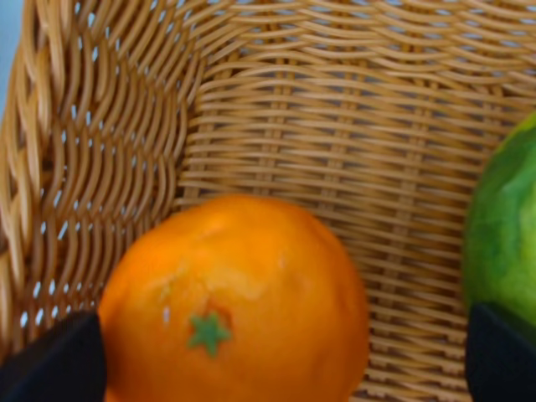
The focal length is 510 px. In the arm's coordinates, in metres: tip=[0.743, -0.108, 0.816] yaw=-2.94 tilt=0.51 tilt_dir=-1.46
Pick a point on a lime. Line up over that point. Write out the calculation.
Lime: pixel (502, 244)
Spot straight below the gripper: (277, 324)
Offset right in the picture ≈ 0.065 m
Offset up in the picture ≈ 0.020 m
Picture right, in the arm's axes = (cos(yaw), sin(yaw)) = (cos(-2.94), sin(-2.94)) = (-0.980, -0.200)
Picture up, in the arm's axes = (-sin(yaw), cos(yaw)) = (0.200, -0.980)
Move = offset right × picture right + offset up × picture up = 0.065 × (-0.980, -0.200) + 0.020 × (0.200, -0.980) = (-0.060, -0.033) m
Goal = tip + move = (0.743, -0.108) + (-0.060, -0.033) = (0.683, -0.141) m
Distance to move = √((-0.060)² + (-0.033)²) = 0.068 m
Already lined up (within 0.02 m)? 0.068 ≥ 0.02, so no
